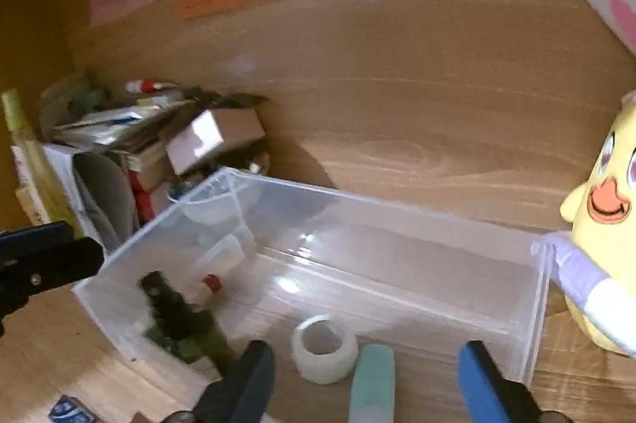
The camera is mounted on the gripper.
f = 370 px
> If the white tape roll were in the middle of the frame, which direction, right or left, would the camera turn to put the dark green bottle near (185, 331) there instead?
left
> Is a rightward move in the image the correct choice for getting from the dark green bottle near (185, 331) to the white tape roll?
yes
